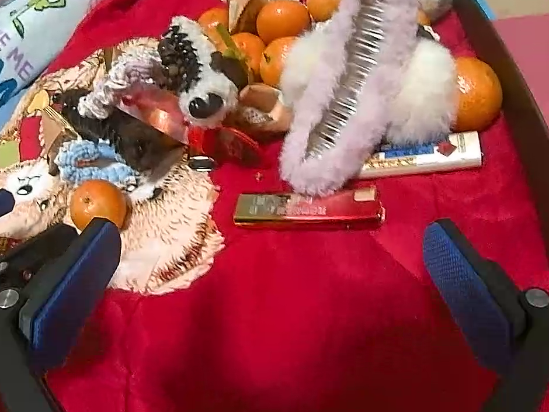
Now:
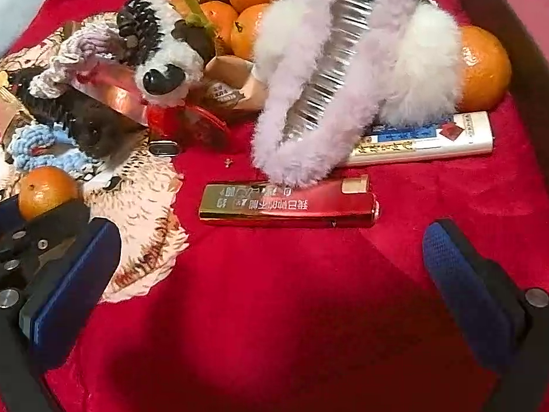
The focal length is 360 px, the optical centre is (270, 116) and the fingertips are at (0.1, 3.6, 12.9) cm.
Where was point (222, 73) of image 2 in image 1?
[254, 100]
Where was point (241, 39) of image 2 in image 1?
[269, 69]
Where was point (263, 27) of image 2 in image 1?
[288, 60]
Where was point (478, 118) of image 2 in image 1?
[470, 137]
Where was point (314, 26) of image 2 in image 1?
[332, 61]
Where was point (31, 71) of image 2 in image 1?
[76, 92]
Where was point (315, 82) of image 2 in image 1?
[333, 109]
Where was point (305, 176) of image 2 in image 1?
[324, 187]
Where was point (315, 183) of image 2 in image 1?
[332, 192]
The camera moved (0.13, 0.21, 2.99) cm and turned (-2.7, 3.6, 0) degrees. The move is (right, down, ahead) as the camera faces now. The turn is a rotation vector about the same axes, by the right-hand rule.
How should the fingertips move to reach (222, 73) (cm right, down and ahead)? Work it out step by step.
In image 1: (254, 100)
Lens distortion: small
With the camera's turn undone = (254, 100) rotated by (2.7, -3.6, 0) degrees = (231, 83)
Parallax in y = 83 − 73 = 10 px
Pixels from centre = 83 − 116 = -33 px
Depth = (focal length × move down − pixels from centre × move ahead) / parallax = (360 × 0.21 − (-33) × 2.99) / 10 = (75.6 − (-98.67)) / 10 = 174.27 / 10 = 17.4 cm
Right of the camera = (x − centre x) × depth / focal length = (222 − 270) × 17.4 / 360 = -2.3 cm
Down from the camera = (y − centre y) × depth / focal length = (73 − 116) × 17.4 / 360 = -2.1 cm
From the fingertips = (right, down, depth) − fingertips = (-2.3, -2.1, 17.4) − (0.1, 3.6, 12.9) = (-2.4, -5.7, 4.5) cm
Between the fingers? no
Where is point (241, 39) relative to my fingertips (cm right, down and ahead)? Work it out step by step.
In image 1: (269, 69)
Lens distortion: too large to triangulate
Depth ≈ 20.3 cm
Right of the camera = (x − centre x) × depth / focal length = (241 − 270) × 20.3 / 360 = -1.6 cm
Down from the camera = (y − centre y) × depth / focal length = (39 − 116) × 20.3 / 360 = -4.3 cm
From the fingertips = (right, down, depth) − fingertips = (-1.6, -4.3, 20.3) − (0.1, 3.6, 12.9) = (-1.7, -7.9, 7.4) cm
Between the fingers? no
